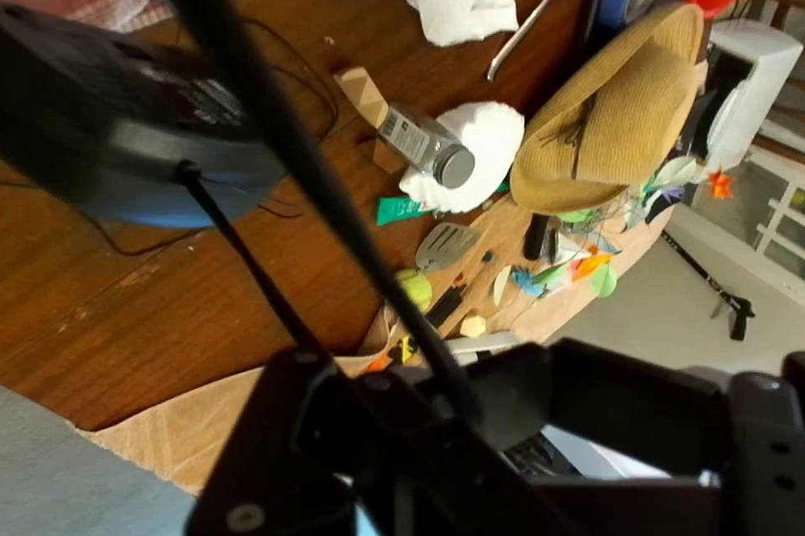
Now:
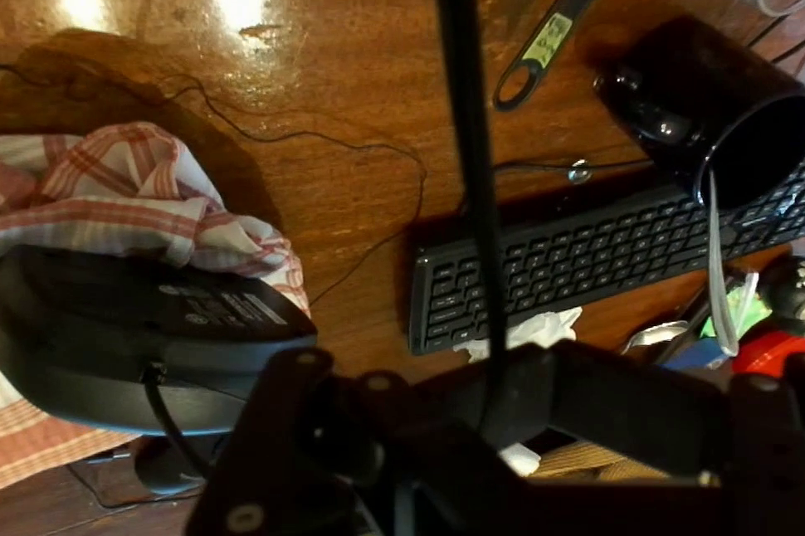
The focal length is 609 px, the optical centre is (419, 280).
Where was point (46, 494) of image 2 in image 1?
[58, 244]
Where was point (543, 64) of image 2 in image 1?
out of view
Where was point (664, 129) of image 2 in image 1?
out of view
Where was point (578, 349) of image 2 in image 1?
on the gripper
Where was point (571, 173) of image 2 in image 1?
out of view
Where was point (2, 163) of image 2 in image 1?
out of view
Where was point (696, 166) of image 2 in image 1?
out of view
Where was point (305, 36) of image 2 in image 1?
out of view
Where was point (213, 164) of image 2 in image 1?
out of view
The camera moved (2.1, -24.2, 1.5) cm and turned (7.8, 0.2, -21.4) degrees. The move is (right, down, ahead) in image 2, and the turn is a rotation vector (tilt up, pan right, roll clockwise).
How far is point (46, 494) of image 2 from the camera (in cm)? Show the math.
Match in image 1: (58, 244)
Lens distortion: small
Without the rotation = (58, 244) rotated by (-7.8, -0.2, 21.4) degrees = (82, 197)
Disparity in y = 197 − 494 = -297 px
Pixels from centre = 197 − 280 = -83 px
Depth = (focal length × move down − pixels from centre × move ahead) ÷ disparity = (609 × (-24.2) − (-83) × 1.5) ÷ (-297) = (-14737.8 − (-124.5)) ÷ (-297) = -14613.3 ÷ (-297) = 49.2 cm
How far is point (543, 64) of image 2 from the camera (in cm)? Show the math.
Match in image 1: out of view, so can't triangulate
Depth by eye ≈ 32.2 cm
